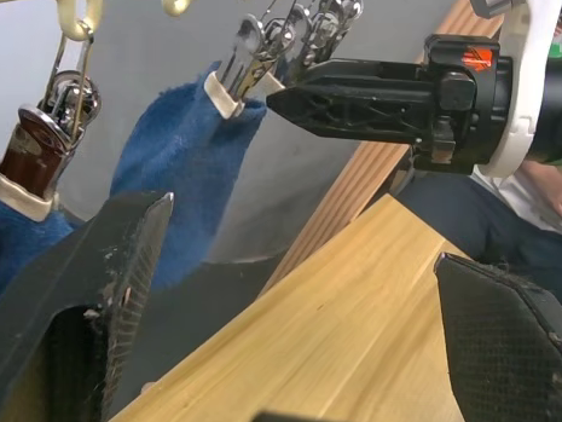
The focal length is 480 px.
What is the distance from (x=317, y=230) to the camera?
29.26 inches

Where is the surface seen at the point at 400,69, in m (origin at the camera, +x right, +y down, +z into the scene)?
(0.056, -0.066, 0.224)

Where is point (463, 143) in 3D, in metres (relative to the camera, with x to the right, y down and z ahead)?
(0.084, -0.031, 0.223)

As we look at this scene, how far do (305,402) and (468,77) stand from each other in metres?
0.24

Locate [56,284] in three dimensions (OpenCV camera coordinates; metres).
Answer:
(-0.031, 0.010, 0.065)

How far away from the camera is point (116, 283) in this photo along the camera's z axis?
6.6cm

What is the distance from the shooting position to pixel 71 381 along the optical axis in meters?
0.07

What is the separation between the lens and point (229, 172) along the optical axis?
9.83 inches

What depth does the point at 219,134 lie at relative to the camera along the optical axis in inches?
8.90

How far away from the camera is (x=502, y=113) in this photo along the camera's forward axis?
213mm

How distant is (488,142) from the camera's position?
0.22 meters

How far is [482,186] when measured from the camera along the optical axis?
1003mm

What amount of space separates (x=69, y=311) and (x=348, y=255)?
421mm

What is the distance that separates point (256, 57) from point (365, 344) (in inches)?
10.33

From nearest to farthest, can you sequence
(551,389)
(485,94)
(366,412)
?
(551,389)
(485,94)
(366,412)

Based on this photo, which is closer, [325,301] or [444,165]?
[444,165]

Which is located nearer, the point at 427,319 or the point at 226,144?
the point at 226,144

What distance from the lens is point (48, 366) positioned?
0.06 metres

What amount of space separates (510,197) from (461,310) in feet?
3.25

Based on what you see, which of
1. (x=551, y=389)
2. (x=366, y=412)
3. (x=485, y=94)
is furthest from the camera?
(x=366, y=412)

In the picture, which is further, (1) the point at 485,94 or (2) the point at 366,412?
(2) the point at 366,412

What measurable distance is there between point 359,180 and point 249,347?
13.23 inches
